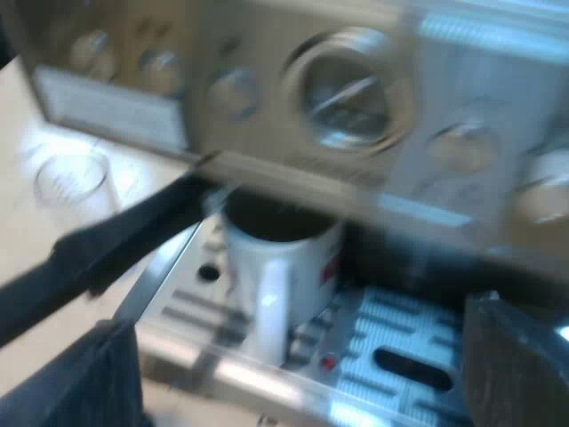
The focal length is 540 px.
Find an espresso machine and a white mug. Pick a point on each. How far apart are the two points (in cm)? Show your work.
Espresso machine: pixel (410, 119), depth: about 18.4 cm
White mug: pixel (283, 248), depth: about 31.5 cm
Gap in the image plane: about 6.7 cm
Depth gap = 31.5 - 18.4 = 13.1 cm
Total distance = sqrt(gap in the image plane^2 + depth gap^2) = sqrt(6.7^2 + 13.1^2) = 14.7 cm
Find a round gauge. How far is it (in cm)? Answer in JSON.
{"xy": [347, 84], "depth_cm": 18.4}
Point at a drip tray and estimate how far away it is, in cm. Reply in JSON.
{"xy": [376, 360], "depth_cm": 37.0}
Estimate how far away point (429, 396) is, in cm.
35.4
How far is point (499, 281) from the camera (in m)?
0.388
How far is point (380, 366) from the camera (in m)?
0.367
